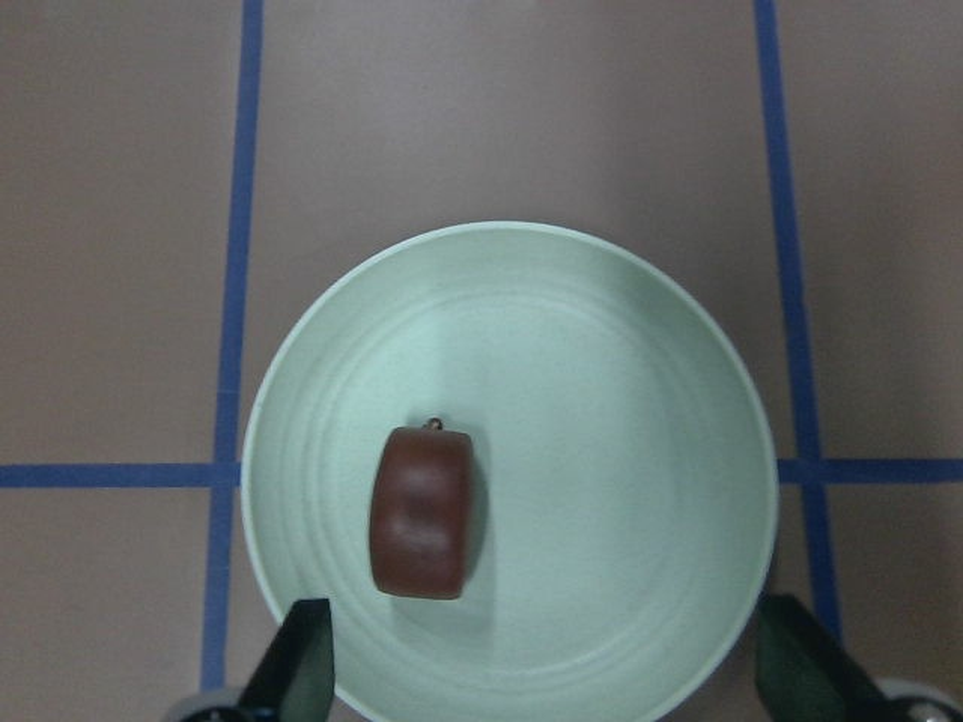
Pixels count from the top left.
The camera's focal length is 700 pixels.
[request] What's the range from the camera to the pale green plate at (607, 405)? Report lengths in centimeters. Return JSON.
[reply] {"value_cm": 29.2}
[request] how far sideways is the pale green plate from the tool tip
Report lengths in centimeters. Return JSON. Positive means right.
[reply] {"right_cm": 3.8}
